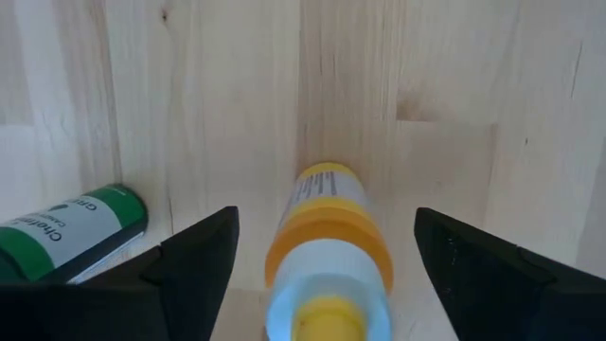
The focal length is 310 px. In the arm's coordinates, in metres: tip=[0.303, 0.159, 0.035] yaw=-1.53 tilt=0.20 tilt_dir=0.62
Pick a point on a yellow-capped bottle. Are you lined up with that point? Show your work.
Yellow-capped bottle: at (326, 241)
Where the gripper would land: (331, 220)
Gap right in the picture ≈ -0.001 m
Gap up in the picture ≈ 0.008 m (measured in the arm's xy plane; from this camera angle, the point appears below the landing spot)
Picture right, in the arm's axes = (cos(yaw), sin(yaw)) = (cos(-1.53), sin(-1.53)) = (0.041, -0.999)
Picture up, in the arm's axes = (-sin(yaw), cos(yaw)) = (0.999, 0.041)
Move = gap right × picture right + gap up × picture up = -0.001 × (0.041, -0.999) + 0.008 × (0.999, 0.041) = (0.008, 0.001) m
Target = tip + move = (0.303, 0.159) + (0.008, 0.001) = (0.311, 0.160) m
Length of the move = √(0.008² + 0.001²) = 0.008 m
Lined up (within 0.02 m)? 0.008 < 0.02, so yes
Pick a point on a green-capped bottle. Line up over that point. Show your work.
Green-capped bottle: at (70, 232)
Where the gripper would land: (331, 220)
Gap right in the picture ≈ -0.103 m
Gap up in the picture ≈ -0.010 m
Picture right, in the arm's axes = (cos(yaw), sin(yaw)) = (cos(-1.53), sin(-1.53)) = (0.041, -0.999)
Picture up, in the arm's axes = (-sin(yaw), cos(yaw)) = (0.999, 0.041)
Move = gap right × picture right + gap up × picture up = -0.103 × (0.041, -0.999) + (-0.010) × (0.999, 0.041) = (-0.014, 0.102) m
Target = tip + move = (0.303, 0.159) + (-0.014, 0.102) = (0.289, 0.261) m
Length of the move = √((-0.014)² + 0.102²) = 0.103 m
Already lined up (within 0.02 m)? 0.103 ≥ 0.02, so no
